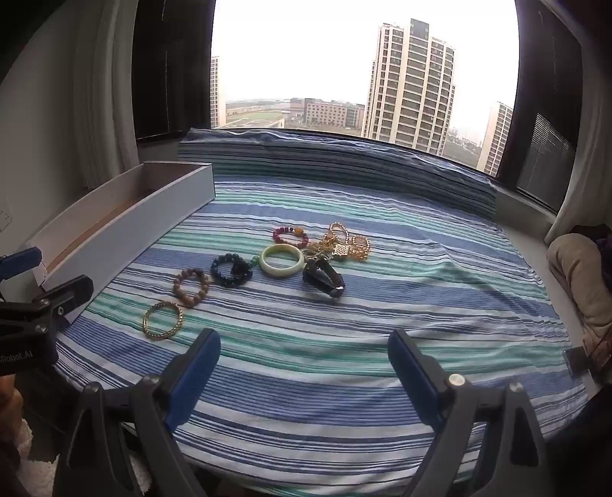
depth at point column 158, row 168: 584 millimetres
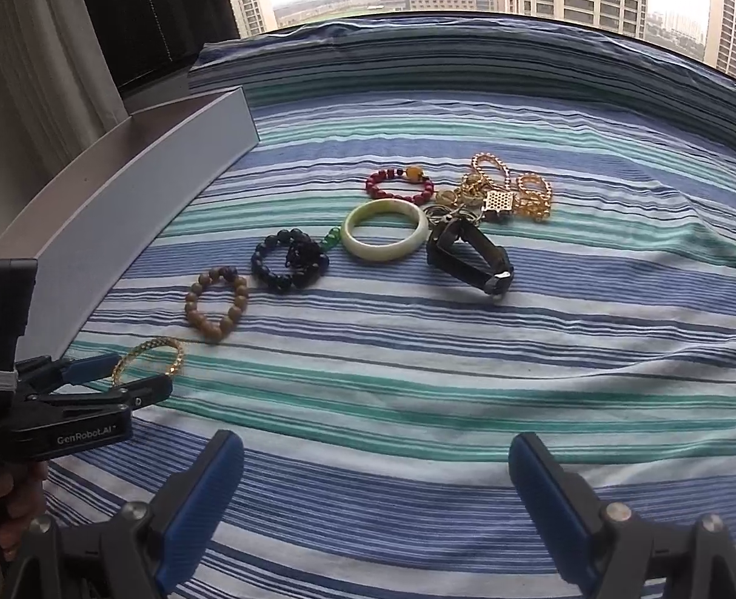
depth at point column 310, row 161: 457 millimetres
